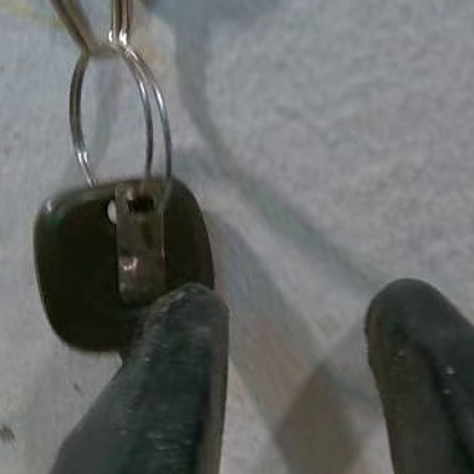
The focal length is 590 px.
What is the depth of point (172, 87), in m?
0.10
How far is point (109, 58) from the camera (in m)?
0.11
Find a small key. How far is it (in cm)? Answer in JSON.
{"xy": [108, 258], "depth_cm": 11.6}
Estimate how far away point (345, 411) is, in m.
0.11
